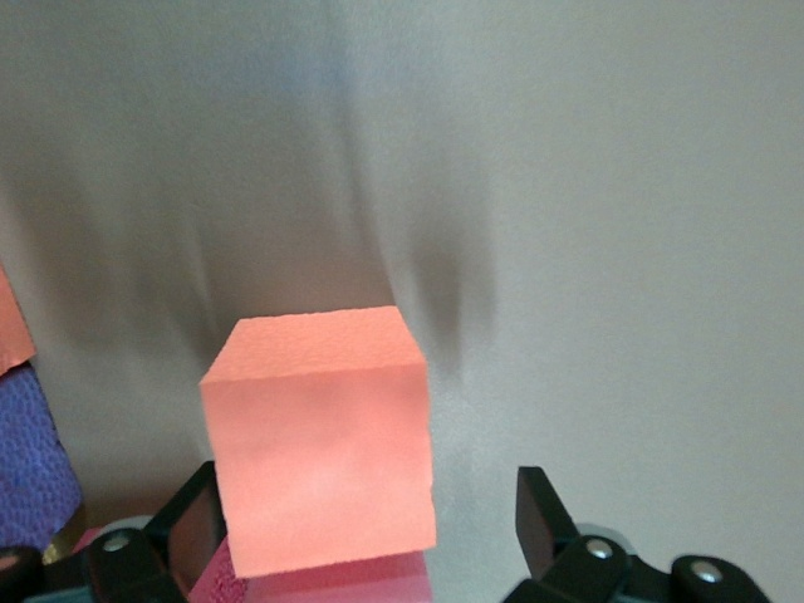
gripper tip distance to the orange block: 5.5 centimetres
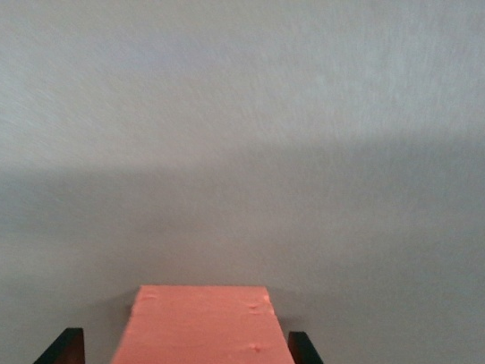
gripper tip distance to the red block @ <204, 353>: 4.9 centimetres
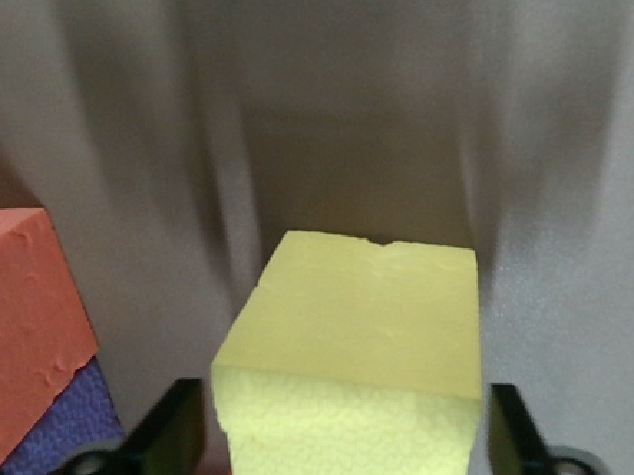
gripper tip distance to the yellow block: 5.5 centimetres
